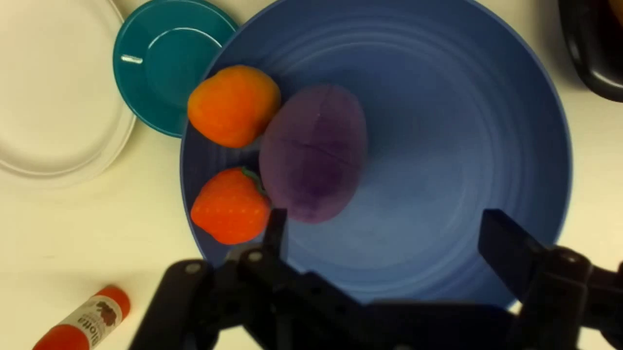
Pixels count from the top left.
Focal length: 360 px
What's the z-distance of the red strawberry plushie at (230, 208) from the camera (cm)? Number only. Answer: 23.3
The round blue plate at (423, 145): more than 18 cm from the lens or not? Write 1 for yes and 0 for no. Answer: 1
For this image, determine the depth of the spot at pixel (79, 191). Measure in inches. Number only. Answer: 11.7
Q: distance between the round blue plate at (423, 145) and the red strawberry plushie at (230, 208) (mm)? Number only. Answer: 142
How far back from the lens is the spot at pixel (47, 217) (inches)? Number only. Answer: 12.1
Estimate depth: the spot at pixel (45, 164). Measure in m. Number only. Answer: 0.293
